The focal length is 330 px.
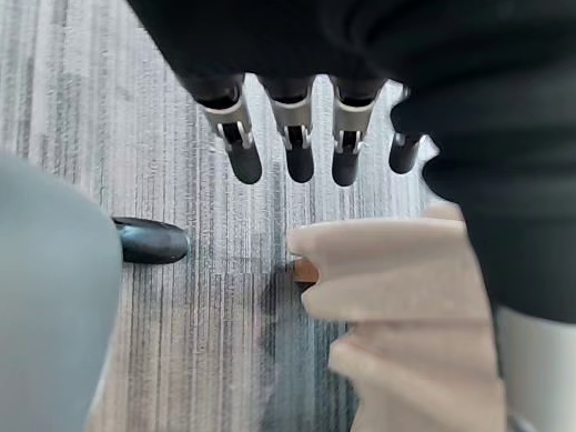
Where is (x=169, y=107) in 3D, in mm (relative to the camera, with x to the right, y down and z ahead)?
(-177, -163, 531)

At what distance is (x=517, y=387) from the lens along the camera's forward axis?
0.06 meters

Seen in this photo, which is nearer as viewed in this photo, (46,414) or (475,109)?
(475,109)

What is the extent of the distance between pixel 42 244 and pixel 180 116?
1.211 ft

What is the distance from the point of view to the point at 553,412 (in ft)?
0.19

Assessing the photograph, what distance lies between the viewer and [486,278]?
2.51 inches

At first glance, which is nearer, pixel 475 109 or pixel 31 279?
pixel 475 109

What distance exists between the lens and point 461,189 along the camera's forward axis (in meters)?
0.06

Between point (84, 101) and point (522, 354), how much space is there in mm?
576

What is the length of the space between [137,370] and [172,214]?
9.02 inches

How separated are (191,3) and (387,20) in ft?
0.14

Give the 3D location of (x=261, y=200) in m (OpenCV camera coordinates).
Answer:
(-0.043, -0.025, 0.564)

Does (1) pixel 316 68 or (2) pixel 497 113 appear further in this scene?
(1) pixel 316 68

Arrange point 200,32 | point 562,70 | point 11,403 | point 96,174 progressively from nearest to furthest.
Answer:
1. point 562,70
2. point 200,32
3. point 11,403
4. point 96,174

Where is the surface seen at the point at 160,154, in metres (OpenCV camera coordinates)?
(-0.187, -0.090, 0.521)

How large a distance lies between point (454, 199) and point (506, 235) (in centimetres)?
1.1

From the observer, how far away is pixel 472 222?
6.2 cm

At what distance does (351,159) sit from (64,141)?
464mm

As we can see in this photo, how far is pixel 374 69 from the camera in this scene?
77mm

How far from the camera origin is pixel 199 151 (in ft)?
1.77

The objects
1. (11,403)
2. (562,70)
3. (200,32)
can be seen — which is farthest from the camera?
(11,403)

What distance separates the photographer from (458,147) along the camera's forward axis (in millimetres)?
59

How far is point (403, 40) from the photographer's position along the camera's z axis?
0.190 ft
